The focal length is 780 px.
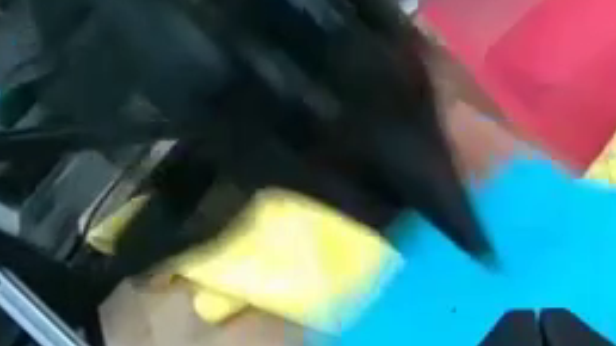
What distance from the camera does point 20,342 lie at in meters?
0.802

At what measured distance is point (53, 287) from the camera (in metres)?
0.763

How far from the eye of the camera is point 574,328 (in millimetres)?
92

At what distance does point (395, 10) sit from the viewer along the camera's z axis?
9.95 inches

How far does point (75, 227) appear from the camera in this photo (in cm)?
84.9

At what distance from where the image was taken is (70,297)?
771mm

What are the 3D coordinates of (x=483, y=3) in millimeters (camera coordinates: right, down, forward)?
(125, -120, 542)

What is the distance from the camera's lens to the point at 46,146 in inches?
28.54

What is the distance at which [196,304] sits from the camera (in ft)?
2.050

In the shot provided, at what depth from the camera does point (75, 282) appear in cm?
77.3

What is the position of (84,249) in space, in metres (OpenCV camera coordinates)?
(-0.209, 0.075, 0.806)
